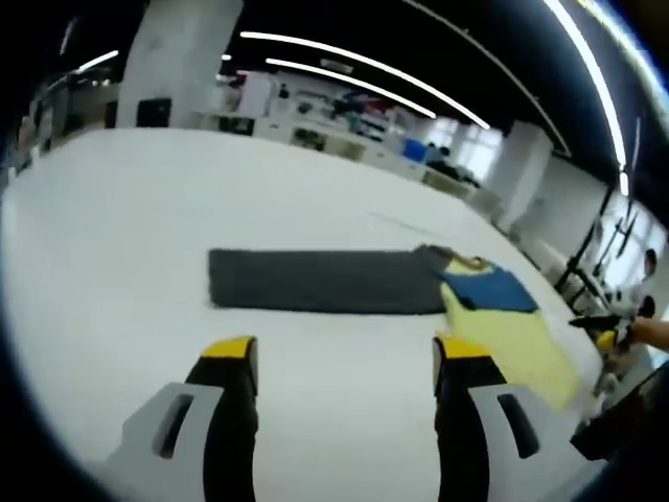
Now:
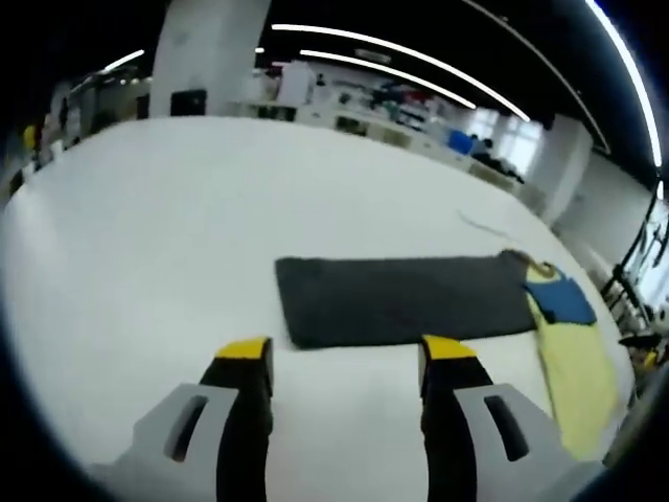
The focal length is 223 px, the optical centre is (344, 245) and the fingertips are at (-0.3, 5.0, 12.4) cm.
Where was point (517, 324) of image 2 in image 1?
[423, 306]
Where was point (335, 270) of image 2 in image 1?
[256, 258]
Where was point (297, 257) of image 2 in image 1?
[225, 248]
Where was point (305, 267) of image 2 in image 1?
[230, 256]
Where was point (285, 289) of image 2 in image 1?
[214, 272]
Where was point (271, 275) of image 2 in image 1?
[203, 265]
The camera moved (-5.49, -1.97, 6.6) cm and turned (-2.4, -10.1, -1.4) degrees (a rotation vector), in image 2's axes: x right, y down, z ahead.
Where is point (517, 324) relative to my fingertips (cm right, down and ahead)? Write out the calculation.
Match in image 1: (423, 306)
Lens distortion: too large to triangulate
Depth by eye: about 19.3 cm
Right of the camera: about 20.9 cm
Down from the camera: about 9.5 cm
Offset = (right, down, depth) - fingertips = (20.9, 9.5, 19.3) - (-0.3, 5.0, 12.4) = (21.2, 4.5, 6.9) cm
If I closed now, would that point be between the fingertips? no
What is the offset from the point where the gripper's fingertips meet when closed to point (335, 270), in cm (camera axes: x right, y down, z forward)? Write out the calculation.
Match in image 1: (256, 258)
Lens distortion: too large to triangulate
Depth by eye: about 20.4 cm
Right of the camera = (x - centre x) * depth / focal length = (335 - 344) * 20.4 / 223 = -0.8 cm
Down from the camera = (y - centre y) * depth / focal length = (270 - 245) * 20.4 / 223 = 2.3 cm
Offset = (right, down, depth) - fingertips = (-0.8, 2.3, 20.4) - (-0.3, 5.0, 12.4) = (-0.5, -2.7, 8.0) cm
If I closed now, would that point be between the fingertips? no
